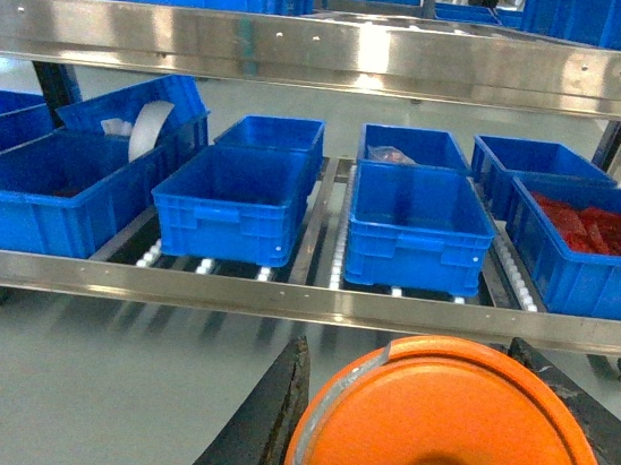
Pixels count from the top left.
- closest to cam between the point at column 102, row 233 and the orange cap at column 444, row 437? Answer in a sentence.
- The nearer to the camera, of the point at column 102, row 233 and the orange cap at column 444, row 437, is the orange cap at column 444, row 437.
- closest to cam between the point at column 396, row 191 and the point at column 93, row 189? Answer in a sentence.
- The nearer to the camera, of the point at column 396, row 191 and the point at column 93, row 189, is the point at column 93, row 189.
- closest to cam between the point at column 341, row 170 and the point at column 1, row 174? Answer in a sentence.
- The nearer to the camera, of the point at column 341, row 170 and the point at column 1, row 174, is the point at column 1, row 174.
